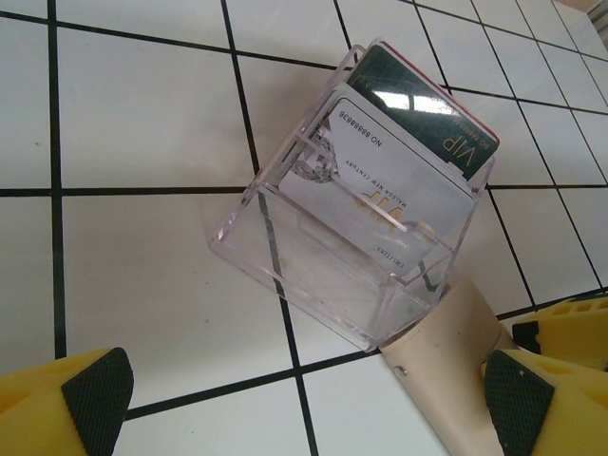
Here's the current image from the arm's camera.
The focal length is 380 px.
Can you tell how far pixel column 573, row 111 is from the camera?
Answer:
43.1cm
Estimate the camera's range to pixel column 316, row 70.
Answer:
27.2cm
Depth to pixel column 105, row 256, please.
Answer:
16.8cm
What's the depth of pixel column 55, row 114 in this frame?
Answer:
18.2cm
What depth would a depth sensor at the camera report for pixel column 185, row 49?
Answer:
22.9cm
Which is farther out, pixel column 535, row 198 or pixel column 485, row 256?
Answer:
pixel column 535, row 198
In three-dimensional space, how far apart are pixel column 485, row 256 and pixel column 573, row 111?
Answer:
28.3cm
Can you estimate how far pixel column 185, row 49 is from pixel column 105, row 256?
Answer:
13.8cm
